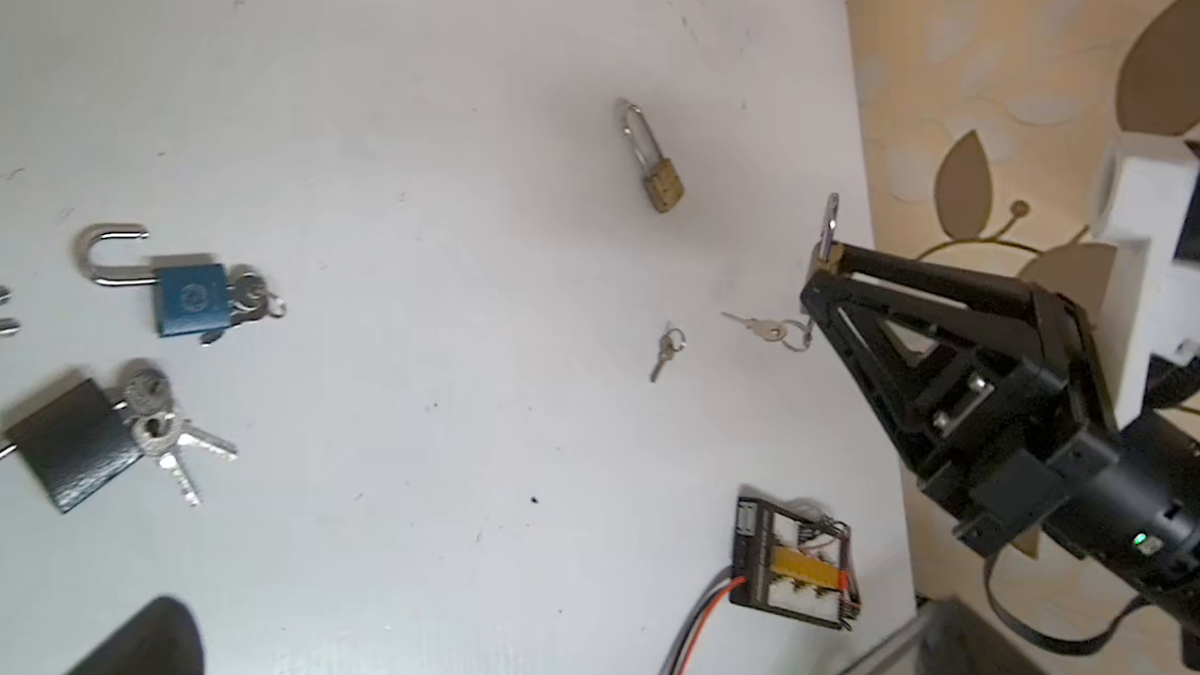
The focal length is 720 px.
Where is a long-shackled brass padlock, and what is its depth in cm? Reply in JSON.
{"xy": [661, 181], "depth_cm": 49.3}
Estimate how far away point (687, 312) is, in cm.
50.9
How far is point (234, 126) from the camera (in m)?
0.303
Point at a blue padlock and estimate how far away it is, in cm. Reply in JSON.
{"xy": [203, 297], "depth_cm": 27.4}
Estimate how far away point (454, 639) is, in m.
0.340
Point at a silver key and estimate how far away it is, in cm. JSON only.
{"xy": [160, 427], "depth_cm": 26.3}
